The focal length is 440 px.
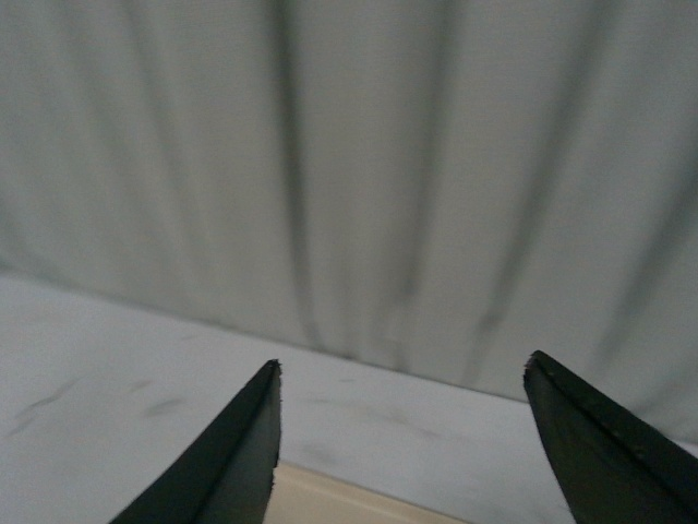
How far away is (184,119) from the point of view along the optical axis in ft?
1.166

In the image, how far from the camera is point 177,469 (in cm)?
6.7

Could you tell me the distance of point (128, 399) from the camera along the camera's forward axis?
0.472 metres

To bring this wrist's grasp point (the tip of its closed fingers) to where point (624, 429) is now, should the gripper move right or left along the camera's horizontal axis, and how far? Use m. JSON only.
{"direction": "right", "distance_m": 0.038}

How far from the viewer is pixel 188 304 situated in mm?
542

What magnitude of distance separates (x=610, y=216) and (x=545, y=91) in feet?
0.314

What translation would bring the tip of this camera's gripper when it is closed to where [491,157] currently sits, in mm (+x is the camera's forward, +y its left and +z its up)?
(188, -87, 96)

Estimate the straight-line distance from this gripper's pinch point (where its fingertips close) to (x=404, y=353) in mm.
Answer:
376

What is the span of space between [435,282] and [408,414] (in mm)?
159

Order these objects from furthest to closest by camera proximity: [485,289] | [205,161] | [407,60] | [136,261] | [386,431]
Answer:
1. [136,261]
2. [386,431]
3. [205,161]
4. [485,289]
5. [407,60]

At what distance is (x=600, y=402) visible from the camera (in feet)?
0.257

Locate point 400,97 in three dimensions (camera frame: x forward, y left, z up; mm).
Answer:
(290, -34, 114)

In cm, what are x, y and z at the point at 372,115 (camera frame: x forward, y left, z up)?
(30.5, -1.6, 10.7)

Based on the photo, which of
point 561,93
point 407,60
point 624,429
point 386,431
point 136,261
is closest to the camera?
point 624,429

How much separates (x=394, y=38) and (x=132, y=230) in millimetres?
348

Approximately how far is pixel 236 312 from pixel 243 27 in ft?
1.070

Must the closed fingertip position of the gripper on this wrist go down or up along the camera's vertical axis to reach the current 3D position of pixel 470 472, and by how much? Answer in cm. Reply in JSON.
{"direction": "down", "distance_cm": 16.7}

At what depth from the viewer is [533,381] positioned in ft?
0.312

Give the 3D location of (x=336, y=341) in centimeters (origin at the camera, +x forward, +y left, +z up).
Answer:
(49.7, 1.5, -8.4)

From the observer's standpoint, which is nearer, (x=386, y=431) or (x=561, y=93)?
(x=561, y=93)

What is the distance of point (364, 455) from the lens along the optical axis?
1.354 feet

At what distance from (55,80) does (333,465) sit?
16.37 inches

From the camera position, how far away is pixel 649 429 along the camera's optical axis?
0.235 feet

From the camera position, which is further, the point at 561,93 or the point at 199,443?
the point at 561,93

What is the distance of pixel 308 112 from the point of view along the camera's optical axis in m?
0.323

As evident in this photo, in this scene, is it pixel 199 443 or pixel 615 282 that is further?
pixel 615 282

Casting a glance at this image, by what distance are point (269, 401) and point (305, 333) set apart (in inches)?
16.70
